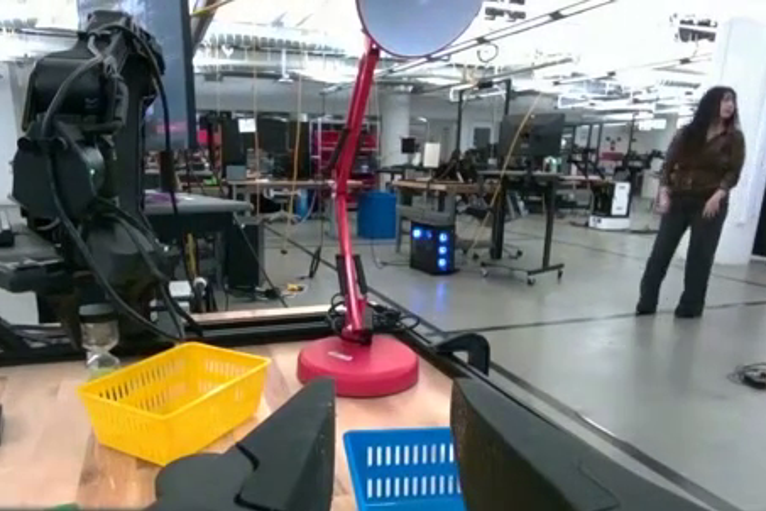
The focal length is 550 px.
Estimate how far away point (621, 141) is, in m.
5.55
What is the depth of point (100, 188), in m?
0.51
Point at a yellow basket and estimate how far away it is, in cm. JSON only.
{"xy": [193, 374], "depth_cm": 59.7}
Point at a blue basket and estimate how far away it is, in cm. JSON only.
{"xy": [403, 471], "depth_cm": 41.9}
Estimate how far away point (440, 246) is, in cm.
492.6
